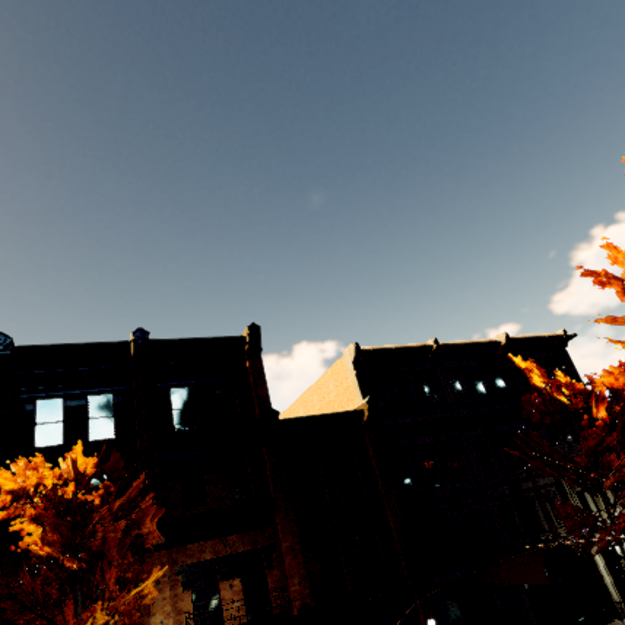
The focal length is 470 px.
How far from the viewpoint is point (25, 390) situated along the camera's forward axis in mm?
16880

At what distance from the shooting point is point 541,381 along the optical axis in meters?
22.3

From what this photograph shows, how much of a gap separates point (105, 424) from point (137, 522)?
18.9ft

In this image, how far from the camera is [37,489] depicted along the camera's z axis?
11567 millimetres

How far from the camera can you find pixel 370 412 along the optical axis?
21.6m

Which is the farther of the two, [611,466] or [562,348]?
[562,348]

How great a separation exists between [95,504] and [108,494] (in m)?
0.41

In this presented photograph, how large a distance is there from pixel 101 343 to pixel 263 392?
709cm

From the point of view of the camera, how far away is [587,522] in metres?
21.9

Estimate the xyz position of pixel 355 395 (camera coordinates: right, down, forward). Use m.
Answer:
(2.08, 4.21, 23.70)

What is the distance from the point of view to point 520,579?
1888cm

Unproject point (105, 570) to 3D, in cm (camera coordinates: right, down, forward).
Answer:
(-536, 667, 1176)

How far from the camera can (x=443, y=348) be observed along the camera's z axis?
1035 inches

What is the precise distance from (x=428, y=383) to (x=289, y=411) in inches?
399

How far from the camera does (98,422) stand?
1766 cm

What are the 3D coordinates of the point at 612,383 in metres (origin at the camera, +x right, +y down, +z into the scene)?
(5.17, 1.25, 8.45)

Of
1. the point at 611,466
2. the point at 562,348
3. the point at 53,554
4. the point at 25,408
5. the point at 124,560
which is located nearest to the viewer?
the point at 53,554

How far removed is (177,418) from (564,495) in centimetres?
2008

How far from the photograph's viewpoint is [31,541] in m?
11.9

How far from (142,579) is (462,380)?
19.0 metres

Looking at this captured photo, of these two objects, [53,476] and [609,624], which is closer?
[53,476]

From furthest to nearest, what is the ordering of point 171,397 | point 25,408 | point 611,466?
point 611,466 → point 171,397 → point 25,408

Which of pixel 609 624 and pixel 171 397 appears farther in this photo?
pixel 609 624
